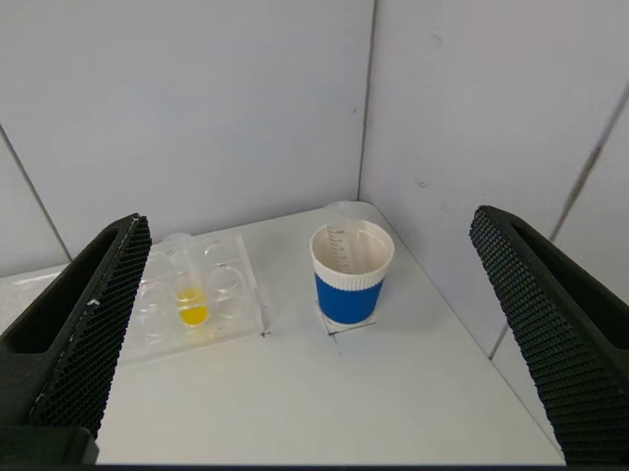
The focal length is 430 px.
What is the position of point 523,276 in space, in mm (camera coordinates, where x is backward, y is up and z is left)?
(-102, -9, -48)

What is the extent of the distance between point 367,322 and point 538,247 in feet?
1.146

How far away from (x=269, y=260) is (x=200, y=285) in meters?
0.132

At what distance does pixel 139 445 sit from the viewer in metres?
0.346

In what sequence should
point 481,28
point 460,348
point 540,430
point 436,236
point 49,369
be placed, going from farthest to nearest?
point 436,236 → point 460,348 → point 540,430 → point 481,28 → point 49,369

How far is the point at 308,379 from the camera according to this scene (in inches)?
15.59

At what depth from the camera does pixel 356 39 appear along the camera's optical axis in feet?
1.563

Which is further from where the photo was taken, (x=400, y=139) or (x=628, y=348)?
(x=400, y=139)

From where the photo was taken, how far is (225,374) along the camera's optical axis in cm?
39.8

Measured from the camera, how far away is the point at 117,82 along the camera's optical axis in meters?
0.410

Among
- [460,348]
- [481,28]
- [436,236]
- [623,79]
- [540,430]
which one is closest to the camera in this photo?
[623,79]

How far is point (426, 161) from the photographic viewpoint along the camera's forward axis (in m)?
0.444

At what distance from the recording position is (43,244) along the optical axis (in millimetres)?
488

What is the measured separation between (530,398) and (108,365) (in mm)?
382

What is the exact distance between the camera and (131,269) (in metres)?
0.107

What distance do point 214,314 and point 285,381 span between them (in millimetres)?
97

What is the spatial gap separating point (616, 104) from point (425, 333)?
0.260m

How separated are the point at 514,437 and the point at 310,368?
178 mm

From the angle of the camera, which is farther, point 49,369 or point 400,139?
point 400,139

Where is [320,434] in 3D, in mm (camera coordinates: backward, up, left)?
(-358, -168, -4)

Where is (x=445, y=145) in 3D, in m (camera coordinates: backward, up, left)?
(-0.406, 0.083, -0.119)

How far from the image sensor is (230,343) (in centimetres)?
42.3

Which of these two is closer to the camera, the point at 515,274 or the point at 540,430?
the point at 515,274
